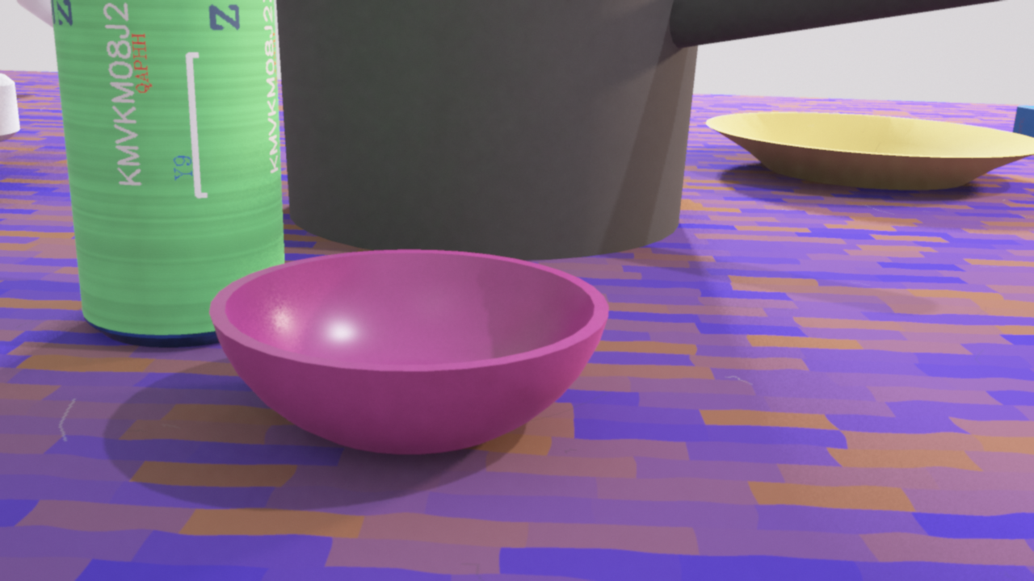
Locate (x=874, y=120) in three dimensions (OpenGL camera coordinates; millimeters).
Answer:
(226, 108, -618)

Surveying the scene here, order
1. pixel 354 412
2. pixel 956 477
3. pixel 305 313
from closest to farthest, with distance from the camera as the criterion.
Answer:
pixel 354 412 → pixel 956 477 → pixel 305 313

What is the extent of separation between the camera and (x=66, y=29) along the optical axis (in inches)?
9.01

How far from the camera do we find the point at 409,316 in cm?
24.0

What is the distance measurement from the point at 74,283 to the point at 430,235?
4.52 inches

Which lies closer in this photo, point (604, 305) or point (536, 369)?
point (536, 369)

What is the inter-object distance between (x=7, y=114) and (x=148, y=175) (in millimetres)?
389

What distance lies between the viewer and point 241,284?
212 mm

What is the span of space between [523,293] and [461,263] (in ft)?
0.061

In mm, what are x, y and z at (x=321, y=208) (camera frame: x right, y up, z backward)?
(-72, 30, -361)

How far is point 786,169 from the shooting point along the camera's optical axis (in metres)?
0.521

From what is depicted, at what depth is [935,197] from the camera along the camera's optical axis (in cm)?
48.3

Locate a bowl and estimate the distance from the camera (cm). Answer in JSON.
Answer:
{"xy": [409, 329], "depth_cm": 23.9}

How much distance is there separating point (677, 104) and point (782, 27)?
0.164 ft

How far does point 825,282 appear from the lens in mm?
328

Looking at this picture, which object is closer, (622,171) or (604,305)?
(604,305)

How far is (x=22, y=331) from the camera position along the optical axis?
0.848 feet

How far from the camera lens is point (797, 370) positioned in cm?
24.9
